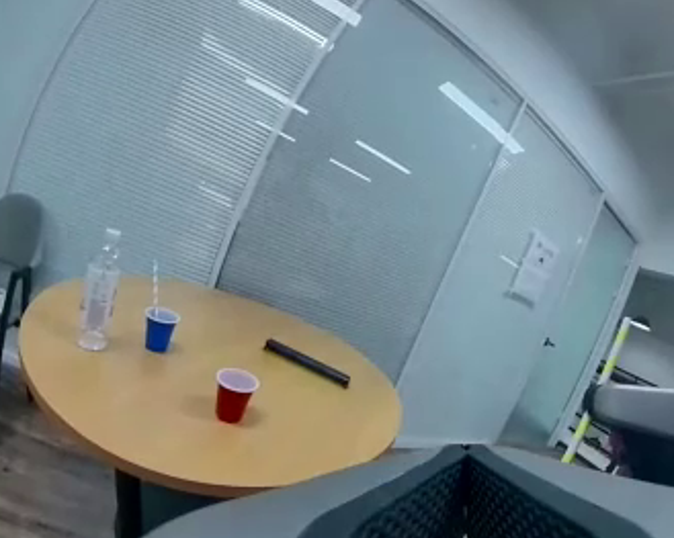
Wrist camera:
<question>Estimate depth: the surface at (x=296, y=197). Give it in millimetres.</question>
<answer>Around 1466 mm.</answer>
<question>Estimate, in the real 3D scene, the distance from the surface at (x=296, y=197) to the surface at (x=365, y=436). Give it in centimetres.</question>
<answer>Around 110 cm.</answer>
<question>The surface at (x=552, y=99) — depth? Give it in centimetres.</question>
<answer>Around 161 cm.</answer>
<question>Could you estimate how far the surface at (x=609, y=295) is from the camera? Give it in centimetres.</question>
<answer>Around 207 cm.</answer>
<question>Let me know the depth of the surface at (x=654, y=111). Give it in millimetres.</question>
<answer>Around 1613 mm.</answer>
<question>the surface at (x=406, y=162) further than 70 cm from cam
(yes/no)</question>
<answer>Yes.</answer>
